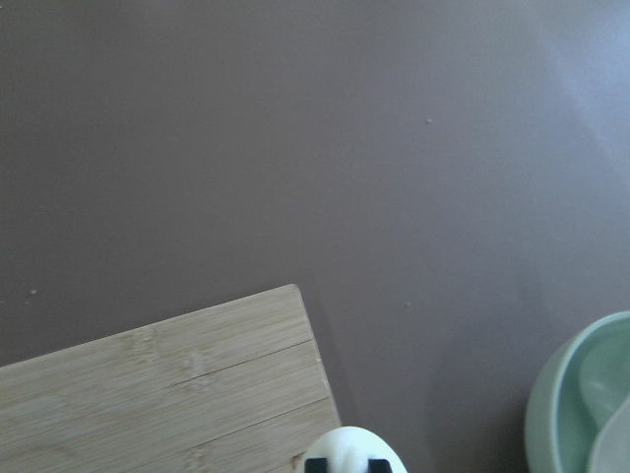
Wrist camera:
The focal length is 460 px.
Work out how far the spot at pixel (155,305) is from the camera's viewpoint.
Approximately 257 millimeters.
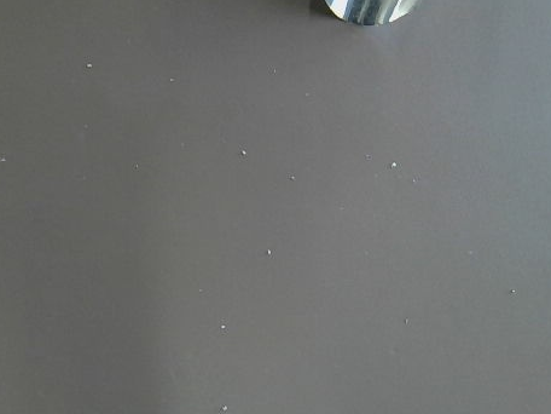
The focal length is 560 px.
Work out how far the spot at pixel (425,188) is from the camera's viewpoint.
Approximately 409 millimeters.
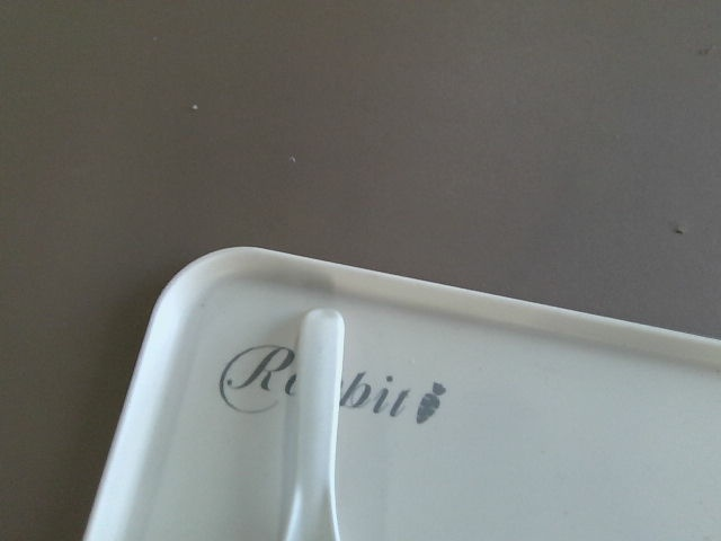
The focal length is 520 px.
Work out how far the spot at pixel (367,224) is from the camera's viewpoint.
Approximately 202 millimeters.
